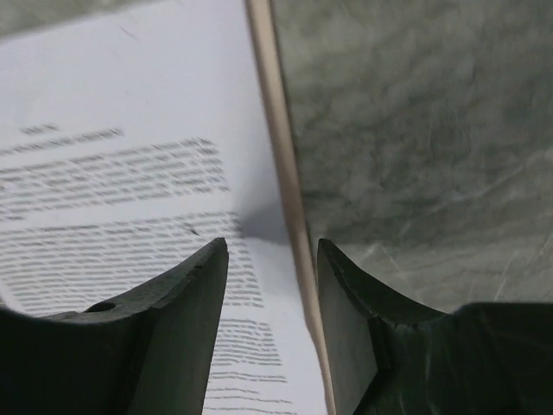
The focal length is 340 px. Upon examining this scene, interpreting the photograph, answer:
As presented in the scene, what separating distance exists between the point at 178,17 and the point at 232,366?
0.631 ft

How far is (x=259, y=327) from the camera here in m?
0.191

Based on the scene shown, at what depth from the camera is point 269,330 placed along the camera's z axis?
192mm

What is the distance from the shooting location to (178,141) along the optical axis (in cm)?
14.3

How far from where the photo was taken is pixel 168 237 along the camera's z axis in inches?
6.68

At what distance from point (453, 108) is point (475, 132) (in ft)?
0.042

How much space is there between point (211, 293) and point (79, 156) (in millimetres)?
95

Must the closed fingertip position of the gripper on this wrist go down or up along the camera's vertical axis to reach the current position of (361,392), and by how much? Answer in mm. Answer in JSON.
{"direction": "down", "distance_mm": 20}

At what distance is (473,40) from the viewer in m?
0.109

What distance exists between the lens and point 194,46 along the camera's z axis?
123 millimetres

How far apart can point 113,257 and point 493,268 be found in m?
0.188

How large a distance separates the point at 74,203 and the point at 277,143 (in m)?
0.109

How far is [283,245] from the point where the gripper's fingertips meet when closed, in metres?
0.013

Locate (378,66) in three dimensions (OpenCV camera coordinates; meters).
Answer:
(0.033, -0.048, 0.117)

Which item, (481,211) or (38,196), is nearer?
(481,211)

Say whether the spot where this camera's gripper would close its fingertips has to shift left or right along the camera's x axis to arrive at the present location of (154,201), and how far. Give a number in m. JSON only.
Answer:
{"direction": "left", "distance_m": 0.056}

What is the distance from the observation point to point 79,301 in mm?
207

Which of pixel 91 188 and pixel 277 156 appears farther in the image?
pixel 91 188

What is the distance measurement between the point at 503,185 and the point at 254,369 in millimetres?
171

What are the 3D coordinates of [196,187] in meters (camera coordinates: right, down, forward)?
(-0.039, -0.008, 0.153)

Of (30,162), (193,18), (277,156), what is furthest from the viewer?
(30,162)

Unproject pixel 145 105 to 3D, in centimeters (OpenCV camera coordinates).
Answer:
(-5.6, -4.1, 13.8)

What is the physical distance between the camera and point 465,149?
0.413 ft

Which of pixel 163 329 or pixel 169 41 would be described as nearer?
pixel 163 329

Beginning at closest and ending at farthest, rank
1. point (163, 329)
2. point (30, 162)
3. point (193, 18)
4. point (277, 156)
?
point (163, 329) → point (193, 18) → point (277, 156) → point (30, 162)

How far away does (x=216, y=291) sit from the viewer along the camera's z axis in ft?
0.409

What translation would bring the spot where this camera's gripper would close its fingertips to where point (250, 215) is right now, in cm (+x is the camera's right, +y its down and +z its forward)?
(-1.0, -1.4, 0.7)
